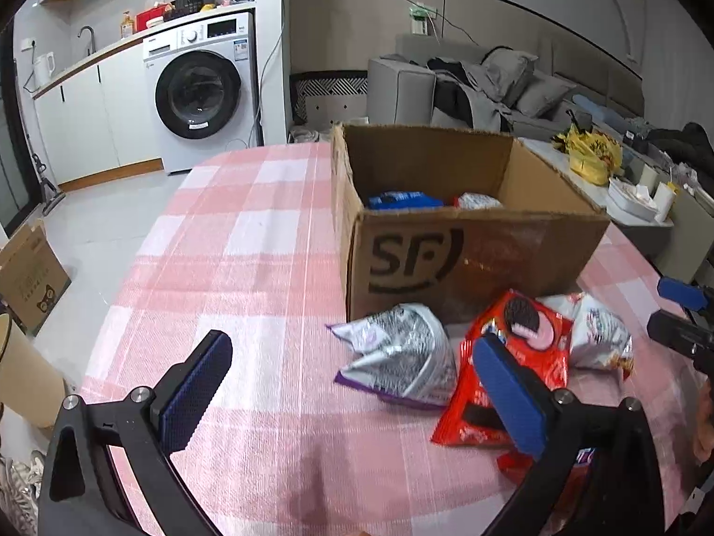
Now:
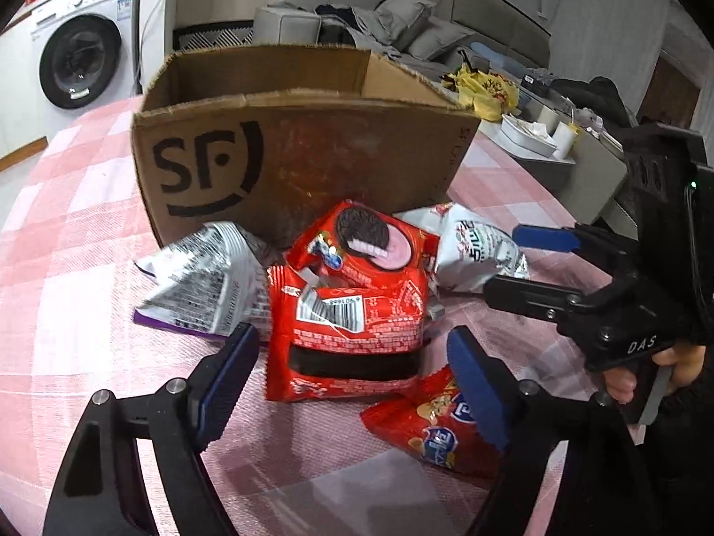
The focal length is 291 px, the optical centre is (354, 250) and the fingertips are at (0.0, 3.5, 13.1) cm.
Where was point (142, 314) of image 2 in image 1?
[344, 376]
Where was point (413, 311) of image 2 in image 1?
[560, 383]
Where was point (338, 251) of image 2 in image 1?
[504, 333]
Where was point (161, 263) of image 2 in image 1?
[360, 333]
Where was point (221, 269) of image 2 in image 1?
[427, 350]
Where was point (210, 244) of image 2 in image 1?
[406, 323]
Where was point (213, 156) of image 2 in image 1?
[423, 252]
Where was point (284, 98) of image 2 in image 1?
[484, 212]
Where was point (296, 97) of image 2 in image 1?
[493, 212]
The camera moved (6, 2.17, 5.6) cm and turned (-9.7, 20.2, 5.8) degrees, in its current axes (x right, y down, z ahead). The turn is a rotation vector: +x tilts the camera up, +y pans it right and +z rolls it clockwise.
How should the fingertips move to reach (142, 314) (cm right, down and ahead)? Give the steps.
In image 1: (344, 376)
Lens distortion: too large to triangulate
Depth ≈ 13.8 cm
Right of the camera ≈ -12.8 cm
Down from the camera ≈ 3.9 cm
From the fingertips = (right, down, depth) − fingertips = (-12.8, 3.9, 13.8) − (0.0, 3.5, 13.1) = (-12.8, 0.4, 0.7) cm
Between the fingers? no
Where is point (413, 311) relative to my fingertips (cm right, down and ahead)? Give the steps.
In image 1: (560, 383)
Lens distortion: too large to triangulate
Depth ≈ 15.7 cm
Right of the camera ≈ 3.3 cm
Down from the camera ≈ 3.4 cm
From the fingertips = (right, down, depth) − fingertips = (3.3, 3.4, 15.7) − (0.0, 3.5, 13.1) = (3.3, -0.1, 2.6) cm
Between the fingers? no
